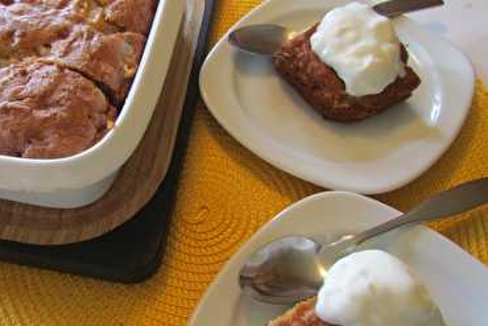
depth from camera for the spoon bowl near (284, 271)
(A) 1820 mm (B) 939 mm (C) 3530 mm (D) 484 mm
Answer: (D)
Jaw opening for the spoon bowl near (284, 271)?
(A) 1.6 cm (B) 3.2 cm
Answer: (B)
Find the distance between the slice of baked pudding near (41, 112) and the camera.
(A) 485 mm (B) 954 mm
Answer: (A)
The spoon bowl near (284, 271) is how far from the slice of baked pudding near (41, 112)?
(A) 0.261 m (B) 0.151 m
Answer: (B)
